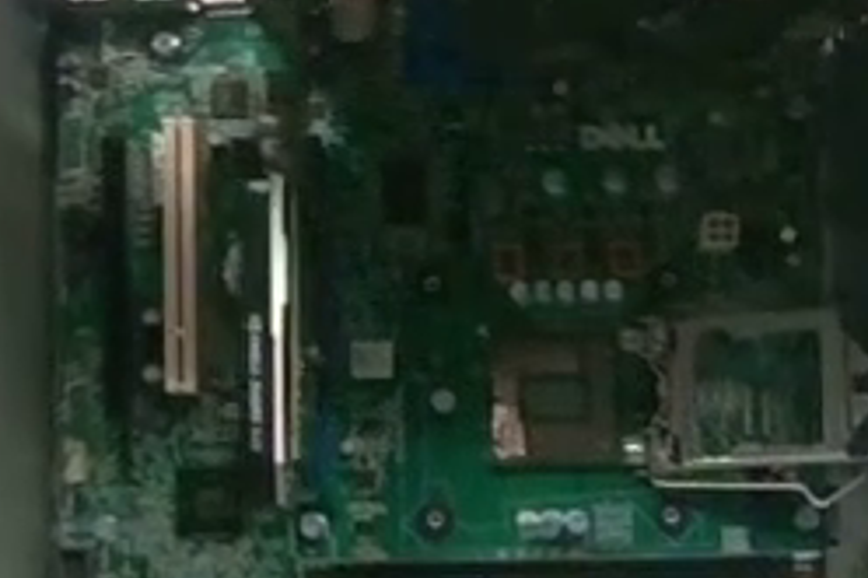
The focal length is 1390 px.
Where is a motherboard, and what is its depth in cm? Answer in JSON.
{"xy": [432, 324], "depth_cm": 44.8}
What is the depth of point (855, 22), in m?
0.428
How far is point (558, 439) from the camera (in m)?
0.445
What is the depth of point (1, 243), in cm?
41.0
